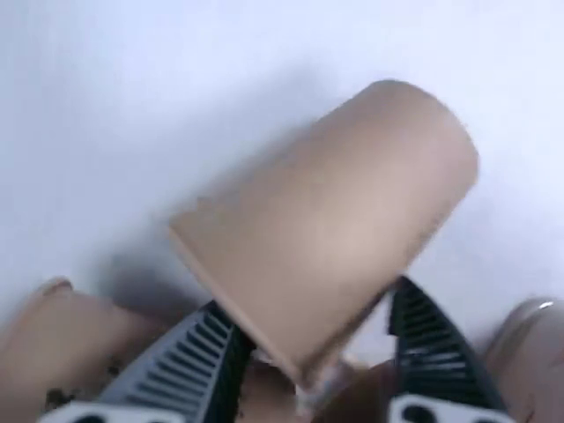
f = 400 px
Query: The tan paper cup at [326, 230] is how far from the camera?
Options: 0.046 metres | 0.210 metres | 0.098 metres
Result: 0.098 metres
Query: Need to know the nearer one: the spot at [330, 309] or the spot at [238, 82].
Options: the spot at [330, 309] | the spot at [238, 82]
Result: the spot at [330, 309]
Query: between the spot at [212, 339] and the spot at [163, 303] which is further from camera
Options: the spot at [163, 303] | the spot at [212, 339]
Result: the spot at [163, 303]
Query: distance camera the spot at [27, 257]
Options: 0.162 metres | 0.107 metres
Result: 0.162 metres
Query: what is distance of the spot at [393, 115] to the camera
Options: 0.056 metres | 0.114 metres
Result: 0.114 metres
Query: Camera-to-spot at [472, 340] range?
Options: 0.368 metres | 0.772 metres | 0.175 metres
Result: 0.175 metres
